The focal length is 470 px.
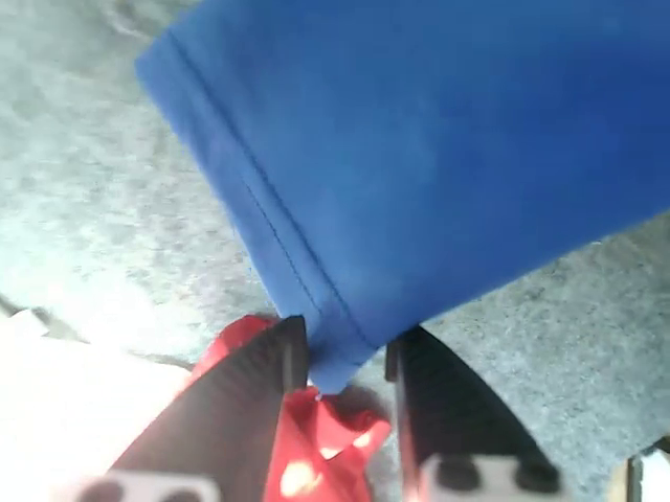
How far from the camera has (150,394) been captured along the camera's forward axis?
0.747 ft

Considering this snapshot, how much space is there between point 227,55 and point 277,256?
0.07 meters

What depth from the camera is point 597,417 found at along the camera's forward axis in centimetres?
22.6

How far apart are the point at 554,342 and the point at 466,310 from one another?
0.04 metres

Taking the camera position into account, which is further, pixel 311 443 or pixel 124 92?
pixel 311 443

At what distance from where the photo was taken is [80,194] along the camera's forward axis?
0.20 metres

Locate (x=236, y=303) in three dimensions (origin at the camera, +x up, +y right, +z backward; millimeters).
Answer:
(-23, -44, -214)

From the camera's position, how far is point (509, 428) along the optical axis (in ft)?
0.28

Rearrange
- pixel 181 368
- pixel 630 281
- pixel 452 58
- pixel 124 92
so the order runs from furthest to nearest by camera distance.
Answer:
pixel 181 368 → pixel 630 281 → pixel 124 92 → pixel 452 58

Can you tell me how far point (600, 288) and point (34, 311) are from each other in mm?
255

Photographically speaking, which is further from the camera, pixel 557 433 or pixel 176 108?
pixel 557 433

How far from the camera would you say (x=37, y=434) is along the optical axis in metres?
0.25

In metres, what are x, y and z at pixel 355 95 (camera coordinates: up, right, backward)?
(0.054, 0.008, -0.163)

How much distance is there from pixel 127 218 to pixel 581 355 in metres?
0.21

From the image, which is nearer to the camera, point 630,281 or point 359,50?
point 359,50

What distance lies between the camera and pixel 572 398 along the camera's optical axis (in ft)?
0.73

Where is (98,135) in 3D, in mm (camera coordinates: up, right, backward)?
(46, -92, -187)

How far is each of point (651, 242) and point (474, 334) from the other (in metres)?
0.08

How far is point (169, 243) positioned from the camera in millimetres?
204

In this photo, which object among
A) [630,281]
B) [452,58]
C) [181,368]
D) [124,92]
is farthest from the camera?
[181,368]

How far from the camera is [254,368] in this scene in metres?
0.11

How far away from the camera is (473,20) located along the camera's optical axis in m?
0.15

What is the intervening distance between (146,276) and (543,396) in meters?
0.19
